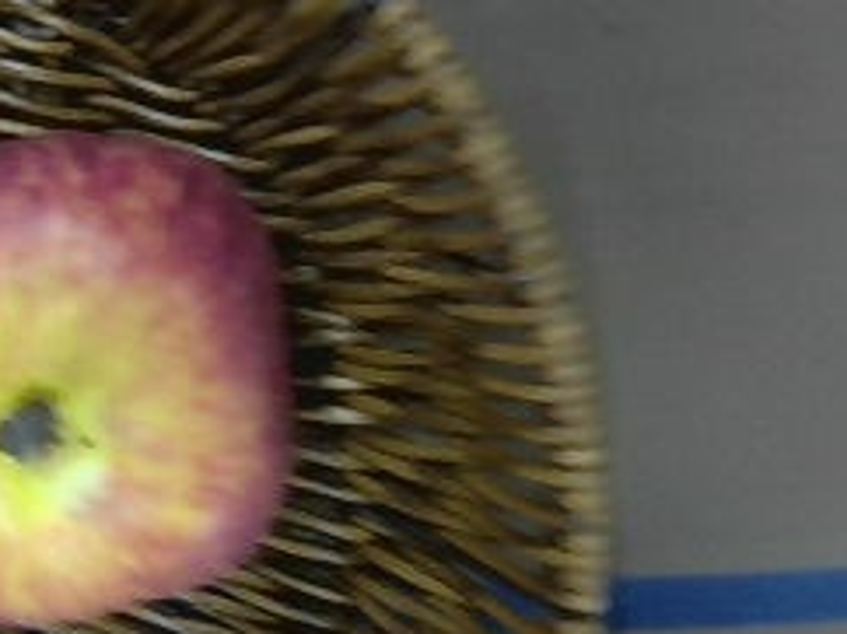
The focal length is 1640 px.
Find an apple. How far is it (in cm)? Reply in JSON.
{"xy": [68, 302], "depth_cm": 23.5}
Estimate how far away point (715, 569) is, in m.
0.298
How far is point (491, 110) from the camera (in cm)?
28.5
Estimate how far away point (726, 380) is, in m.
0.291
